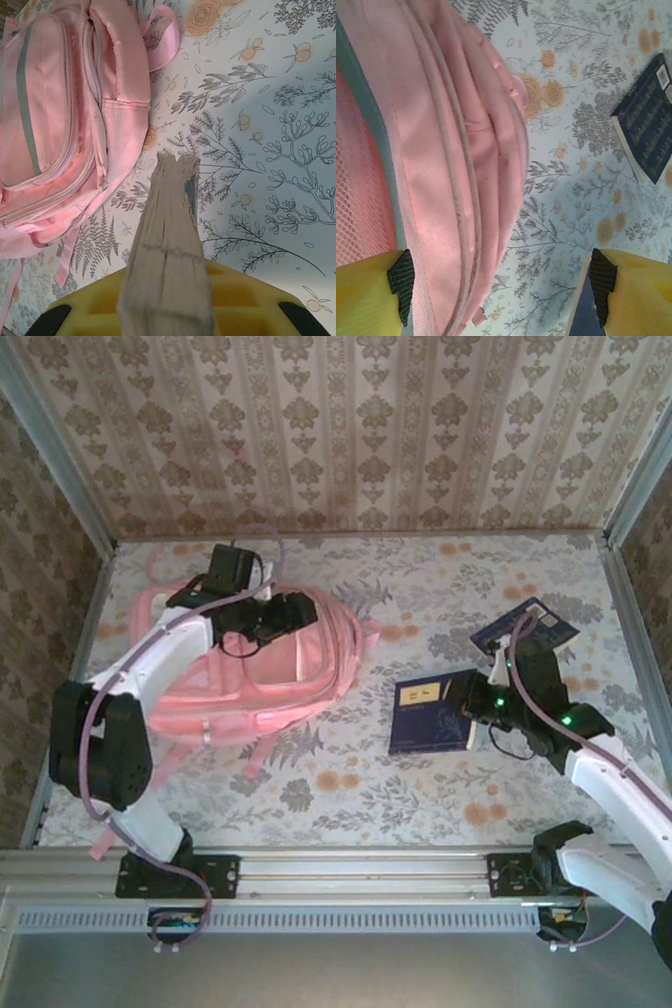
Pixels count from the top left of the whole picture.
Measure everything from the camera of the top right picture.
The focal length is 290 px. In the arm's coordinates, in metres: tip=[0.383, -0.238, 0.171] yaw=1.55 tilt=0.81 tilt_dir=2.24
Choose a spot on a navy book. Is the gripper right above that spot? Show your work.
Navy book: at (652, 133)
Spot straight below the gripper: (418, 230)
Error right in the picture ≈ 0.410 m
Error up in the picture ≈ 0.078 m
Picture right, in the arm's axes = (cos(yaw), sin(yaw)) = (cos(1.55), sin(1.55)) = (0.021, 1.000)
Picture up, in the arm's axes = (-sin(yaw), cos(yaw)) = (-1.000, 0.021)
Move = error right * picture right + error up * picture up = 0.410 * (0.021, 1.000) + 0.078 * (-1.000, 0.021) = (-0.069, 0.412) m
Target = tip + move = (0.383, -0.238) + (-0.069, 0.412) = (0.314, 0.174) m
Length of the move = sqrt((-0.069)^2 + 0.412^2) = 0.418 m
Lined up (within 0.02 m)? 0.418 >= 0.02, so no
